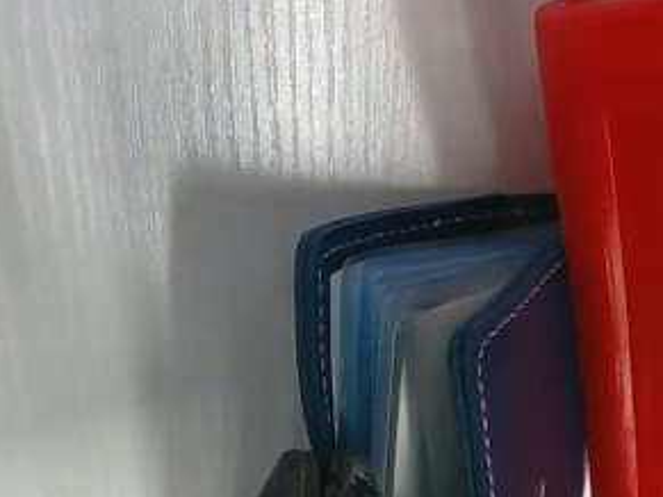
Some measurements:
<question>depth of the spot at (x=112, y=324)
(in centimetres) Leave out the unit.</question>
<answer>14.8</answer>
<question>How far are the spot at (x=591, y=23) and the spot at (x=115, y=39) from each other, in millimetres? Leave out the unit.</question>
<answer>69</answer>
